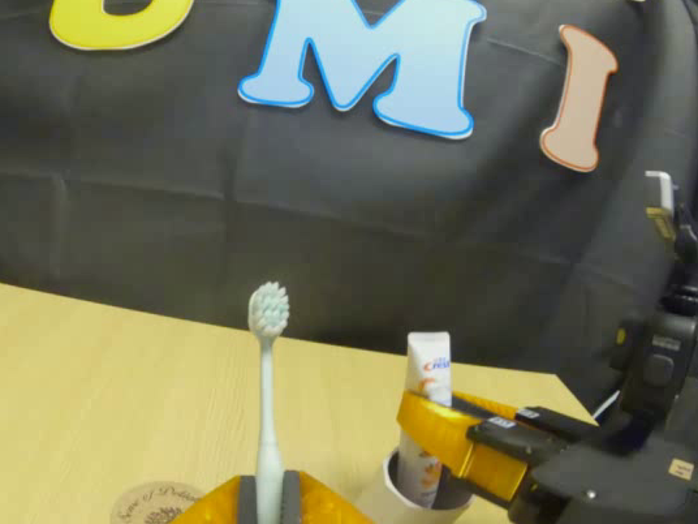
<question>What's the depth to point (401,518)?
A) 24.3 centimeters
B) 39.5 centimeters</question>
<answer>A</answer>
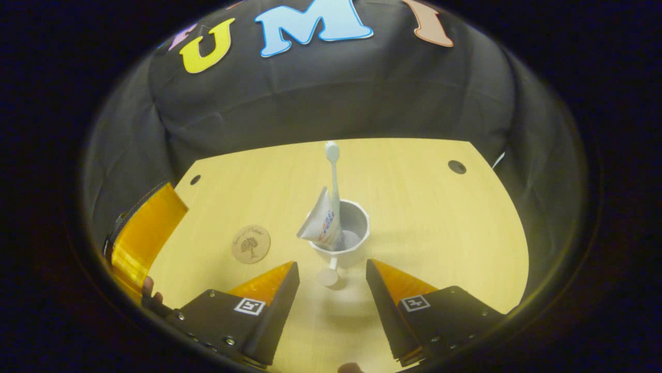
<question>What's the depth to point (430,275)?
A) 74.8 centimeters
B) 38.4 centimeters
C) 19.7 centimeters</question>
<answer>C</answer>
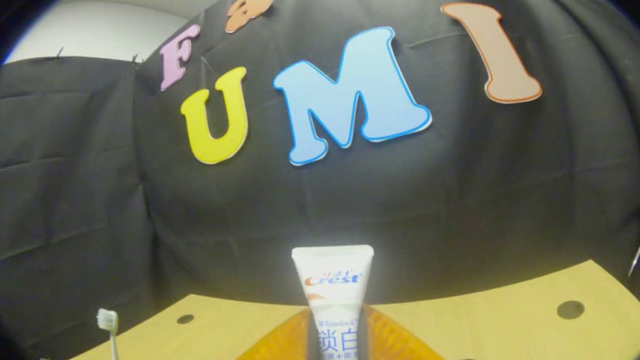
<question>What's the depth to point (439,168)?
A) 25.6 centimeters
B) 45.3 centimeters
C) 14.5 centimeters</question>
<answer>B</answer>
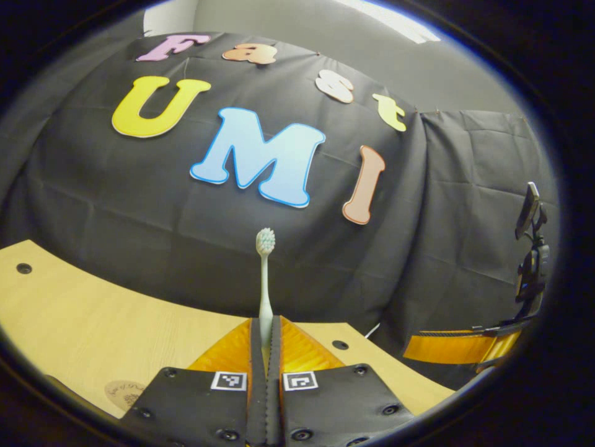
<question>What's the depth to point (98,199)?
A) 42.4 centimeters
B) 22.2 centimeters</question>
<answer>A</answer>
